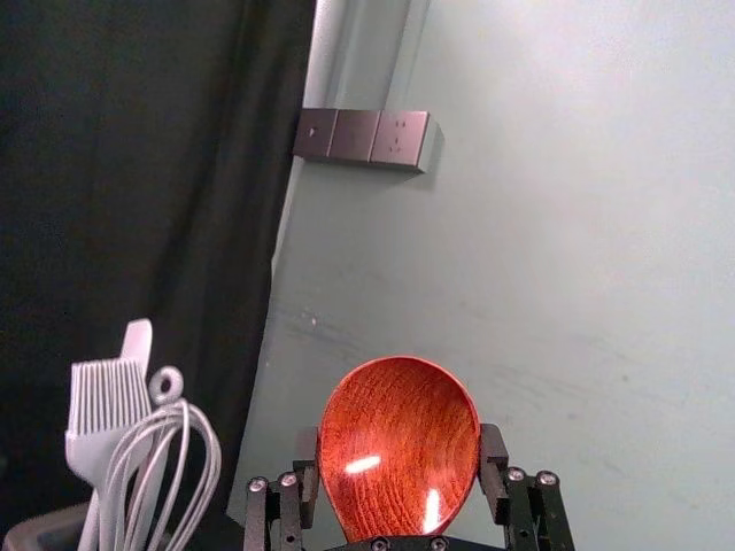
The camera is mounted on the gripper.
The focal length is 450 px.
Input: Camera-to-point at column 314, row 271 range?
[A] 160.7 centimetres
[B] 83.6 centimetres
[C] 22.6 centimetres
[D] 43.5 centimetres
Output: [B]
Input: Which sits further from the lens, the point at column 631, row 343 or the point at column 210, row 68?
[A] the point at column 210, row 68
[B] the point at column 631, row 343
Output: [A]
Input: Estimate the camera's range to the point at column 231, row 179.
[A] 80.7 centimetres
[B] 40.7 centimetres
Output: [A]
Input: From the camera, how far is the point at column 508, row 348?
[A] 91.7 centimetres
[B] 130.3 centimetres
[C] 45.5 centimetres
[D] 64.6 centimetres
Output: [D]
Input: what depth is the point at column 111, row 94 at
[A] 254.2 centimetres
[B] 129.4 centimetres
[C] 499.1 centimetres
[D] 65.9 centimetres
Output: [D]
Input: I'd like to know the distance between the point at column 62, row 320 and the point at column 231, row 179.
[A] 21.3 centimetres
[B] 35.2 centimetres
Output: [B]
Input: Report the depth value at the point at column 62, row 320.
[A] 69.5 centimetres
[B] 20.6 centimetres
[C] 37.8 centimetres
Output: [A]
